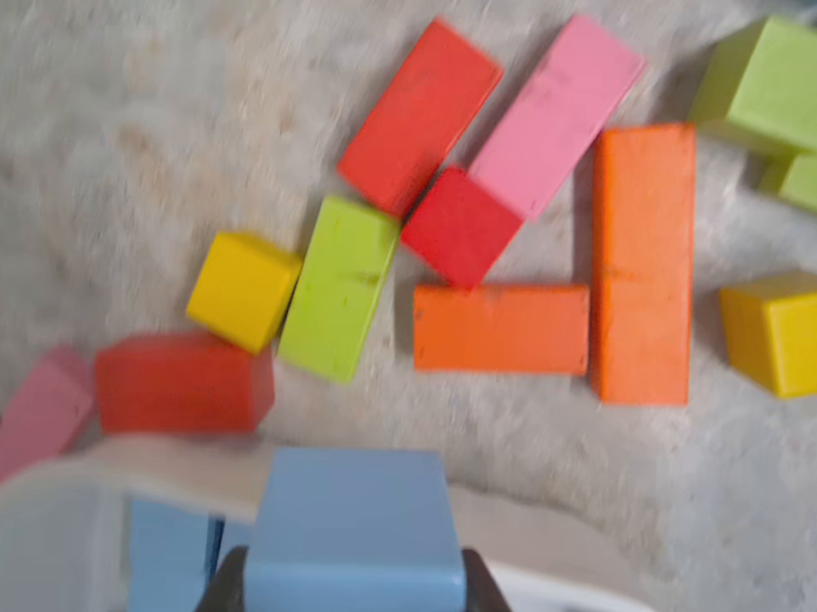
Seen from the camera, does reaching the green block seen at 346,259 from its right put the hand between the yellow cube seen at 800,337 and the green block seen at 346,259? Yes.
To tow the green block seen at 346,259 farther from the yellow cube seen at 800,337, which way should the robot drag it, right or left? Left.
Suppose I mirror this picture across its horizontal axis. Would the white bin seen at 36,592 then appear on the left or right? Left.
